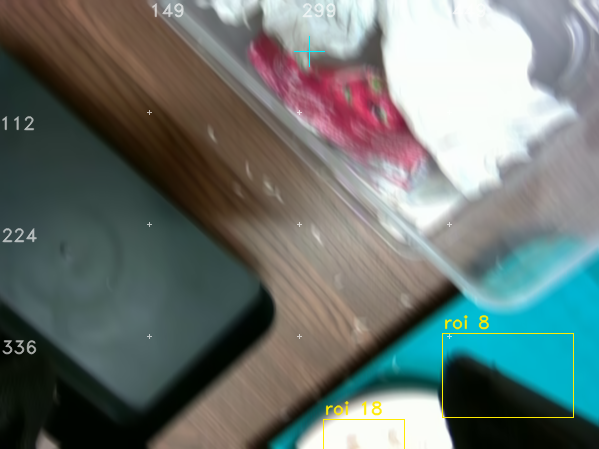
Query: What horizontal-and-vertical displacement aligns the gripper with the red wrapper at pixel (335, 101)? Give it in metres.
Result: 0.050 m to the right, 0.033 m up
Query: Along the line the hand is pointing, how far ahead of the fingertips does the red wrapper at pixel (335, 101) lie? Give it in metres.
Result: approximately 0.172 m
